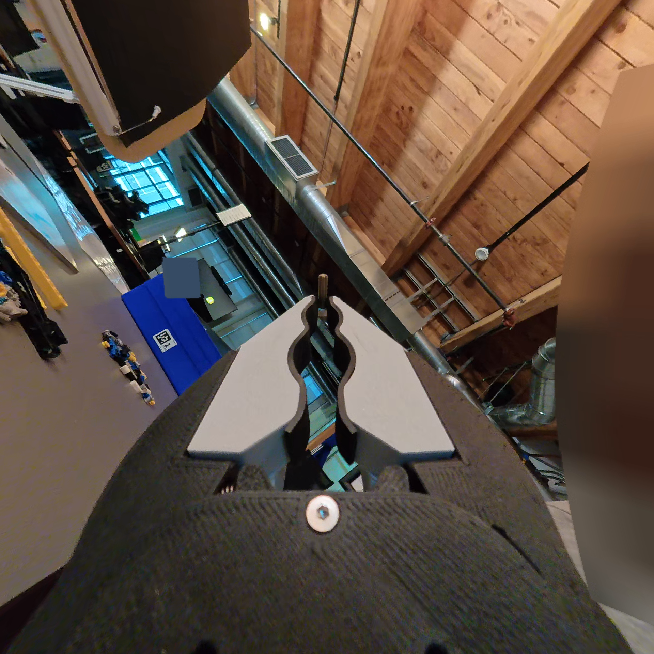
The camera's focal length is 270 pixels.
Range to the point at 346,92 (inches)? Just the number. 122.0
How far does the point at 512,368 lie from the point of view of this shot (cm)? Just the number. 309.2
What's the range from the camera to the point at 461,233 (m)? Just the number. 2.823
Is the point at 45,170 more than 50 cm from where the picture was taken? yes
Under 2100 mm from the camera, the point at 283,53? no
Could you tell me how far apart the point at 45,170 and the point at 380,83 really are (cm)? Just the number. 297.3
